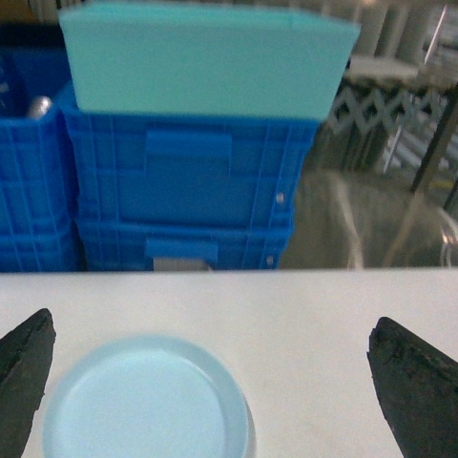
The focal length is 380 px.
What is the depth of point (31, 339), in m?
0.084
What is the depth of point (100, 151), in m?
0.480
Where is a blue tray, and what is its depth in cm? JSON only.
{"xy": [146, 400], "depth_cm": 37.5}
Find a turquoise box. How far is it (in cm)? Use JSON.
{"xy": [198, 57], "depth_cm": 40.8}
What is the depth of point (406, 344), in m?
0.086
